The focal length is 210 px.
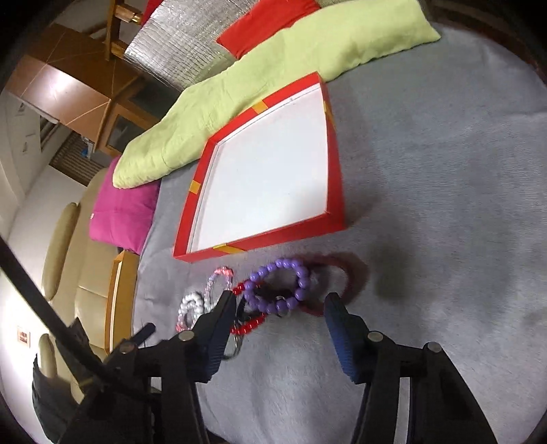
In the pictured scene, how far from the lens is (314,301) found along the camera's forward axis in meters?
0.162

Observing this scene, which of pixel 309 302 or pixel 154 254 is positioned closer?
pixel 309 302

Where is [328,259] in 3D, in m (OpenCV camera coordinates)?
(0.042, 0.015, 0.166)

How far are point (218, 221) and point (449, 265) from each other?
0.280 meters

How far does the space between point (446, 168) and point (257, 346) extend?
0.762ft

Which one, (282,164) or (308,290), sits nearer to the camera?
(308,290)

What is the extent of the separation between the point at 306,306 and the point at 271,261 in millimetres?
62

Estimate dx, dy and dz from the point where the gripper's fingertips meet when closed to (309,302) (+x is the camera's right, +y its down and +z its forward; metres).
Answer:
(0.025, 0.014, 0.035)

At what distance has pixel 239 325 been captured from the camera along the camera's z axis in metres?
0.194

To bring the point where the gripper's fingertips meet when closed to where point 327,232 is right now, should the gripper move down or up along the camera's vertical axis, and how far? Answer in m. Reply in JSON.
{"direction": "up", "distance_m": 0.043}

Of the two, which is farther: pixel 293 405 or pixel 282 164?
pixel 282 164

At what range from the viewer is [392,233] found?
0.461 feet

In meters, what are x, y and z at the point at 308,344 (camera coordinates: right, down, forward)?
(0.025, 0.083, 0.151)

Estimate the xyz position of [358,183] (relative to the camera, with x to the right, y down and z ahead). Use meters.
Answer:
(0.073, -0.052, 0.175)

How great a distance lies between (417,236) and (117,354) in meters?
0.189

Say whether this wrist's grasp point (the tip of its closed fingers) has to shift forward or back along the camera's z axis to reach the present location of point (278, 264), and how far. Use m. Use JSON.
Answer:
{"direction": "forward", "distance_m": 0.053}

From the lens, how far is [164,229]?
1.487ft

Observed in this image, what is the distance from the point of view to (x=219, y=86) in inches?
13.39

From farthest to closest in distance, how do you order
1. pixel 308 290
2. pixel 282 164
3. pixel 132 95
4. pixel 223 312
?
pixel 132 95
pixel 282 164
pixel 308 290
pixel 223 312

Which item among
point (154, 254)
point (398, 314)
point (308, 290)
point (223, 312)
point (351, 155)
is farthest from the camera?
point (154, 254)

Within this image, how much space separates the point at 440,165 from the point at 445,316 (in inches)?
4.73

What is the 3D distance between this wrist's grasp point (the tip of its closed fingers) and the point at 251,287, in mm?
60

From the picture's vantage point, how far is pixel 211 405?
0.193 metres

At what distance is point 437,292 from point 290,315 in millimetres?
119

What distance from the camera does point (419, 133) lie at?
5.86 inches

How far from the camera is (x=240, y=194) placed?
0.281 metres

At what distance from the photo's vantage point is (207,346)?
7.4 cm
